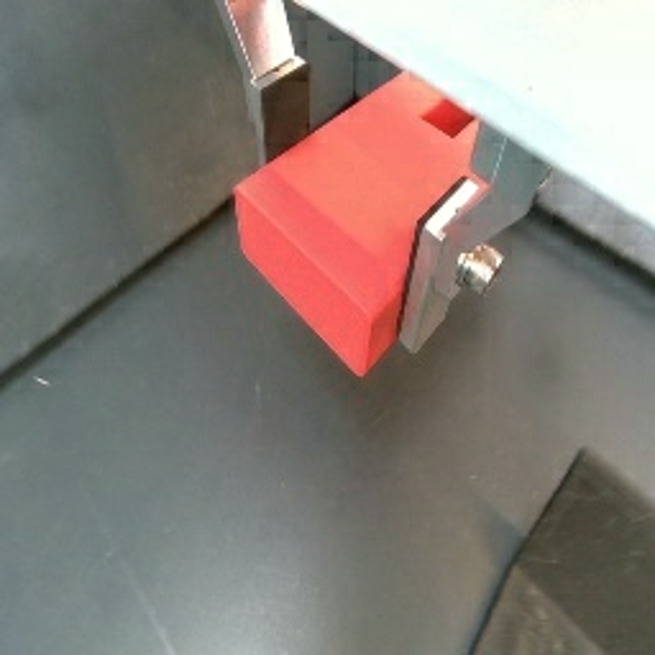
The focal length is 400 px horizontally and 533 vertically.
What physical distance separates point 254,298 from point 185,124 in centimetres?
8.9

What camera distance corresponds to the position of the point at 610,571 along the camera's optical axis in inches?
5.19

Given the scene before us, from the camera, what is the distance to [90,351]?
0.20 metres

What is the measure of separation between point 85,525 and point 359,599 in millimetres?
113

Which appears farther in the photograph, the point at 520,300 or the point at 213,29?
the point at 213,29

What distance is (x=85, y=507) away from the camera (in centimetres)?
16.7

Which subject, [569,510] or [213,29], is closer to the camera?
[569,510]

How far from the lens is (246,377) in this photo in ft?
0.64

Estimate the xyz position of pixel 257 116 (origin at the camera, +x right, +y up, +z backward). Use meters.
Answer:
(-0.024, 0.061, -0.152)

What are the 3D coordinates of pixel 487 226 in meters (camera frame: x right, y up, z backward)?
(0.044, 0.020, -0.105)

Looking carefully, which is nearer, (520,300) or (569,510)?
(569,510)

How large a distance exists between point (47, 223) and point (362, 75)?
218 millimetres

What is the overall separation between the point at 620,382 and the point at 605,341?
0.02 m

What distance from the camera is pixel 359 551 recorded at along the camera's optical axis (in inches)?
6.20

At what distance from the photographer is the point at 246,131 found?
0.828 feet

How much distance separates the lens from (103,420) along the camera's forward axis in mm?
186

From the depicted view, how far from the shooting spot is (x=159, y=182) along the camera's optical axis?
0.23m

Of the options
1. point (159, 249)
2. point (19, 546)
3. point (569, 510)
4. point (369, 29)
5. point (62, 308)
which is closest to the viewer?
point (369, 29)

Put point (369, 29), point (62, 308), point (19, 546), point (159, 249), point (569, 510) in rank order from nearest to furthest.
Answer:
point (369, 29) → point (569, 510) → point (19, 546) → point (62, 308) → point (159, 249)

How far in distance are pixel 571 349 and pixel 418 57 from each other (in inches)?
6.79

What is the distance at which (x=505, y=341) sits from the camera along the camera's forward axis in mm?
203

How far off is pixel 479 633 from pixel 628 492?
0.201 feet

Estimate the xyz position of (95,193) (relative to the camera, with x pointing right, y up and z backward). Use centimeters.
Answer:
(-11.8, 5.4, -20.9)
